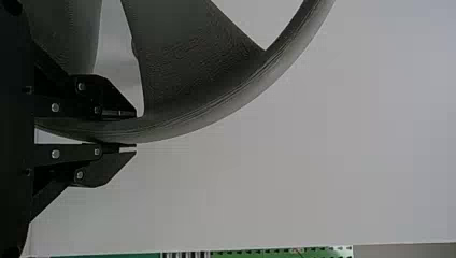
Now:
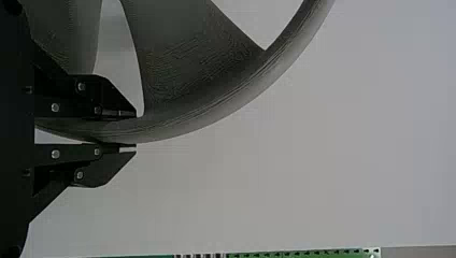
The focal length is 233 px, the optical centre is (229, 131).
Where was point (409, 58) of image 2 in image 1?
[354, 100]
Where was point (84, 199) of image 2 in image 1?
[95, 206]
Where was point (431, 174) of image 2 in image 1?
[369, 189]
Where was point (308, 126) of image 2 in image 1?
[276, 150]
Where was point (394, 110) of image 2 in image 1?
[342, 139]
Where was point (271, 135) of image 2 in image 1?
[248, 157]
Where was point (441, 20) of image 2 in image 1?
[377, 72]
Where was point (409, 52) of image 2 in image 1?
[354, 95]
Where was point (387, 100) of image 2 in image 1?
[337, 131]
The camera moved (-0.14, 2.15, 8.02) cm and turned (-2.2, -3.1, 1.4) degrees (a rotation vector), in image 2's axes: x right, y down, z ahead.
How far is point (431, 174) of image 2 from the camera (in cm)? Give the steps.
Same point in image 1: (369, 189)
Lens distortion: small
Corrected for the turn = (369, 189) rotated by (2.2, 3.1, -1.4) degrees = (387, 178)
Shift in x = 387 - 431 = -44 px
Pixels from centre = 387 - 229 = 158 px
Depth = (focal length * move right - pixels from centre * move ahead) / shift = (233 * (-0.14) - 158 * 8.02) / (-44) = (-32.62 - 1267.16) / (-44) = -1299.78 / (-44) = 29.5 cm
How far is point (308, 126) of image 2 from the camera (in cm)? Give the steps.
Same point in image 1: (276, 150)
Lens distortion: small
Corrected for the turn = (276, 150) rotated by (2.2, 3.1, -1.4) degrees = (290, 140)
Shift in x = 290 - 308 = -18 px
Pixels from centre = 290 - 229 = 61 px
Depth = (focal length * move right - pixels from centre * move ahead) / shift = (233 * (-0.14) - 61 * 8.02) / (-18) = (-32.62 - 489.22) / (-18) = -521.84 / (-18) = 29.0 cm
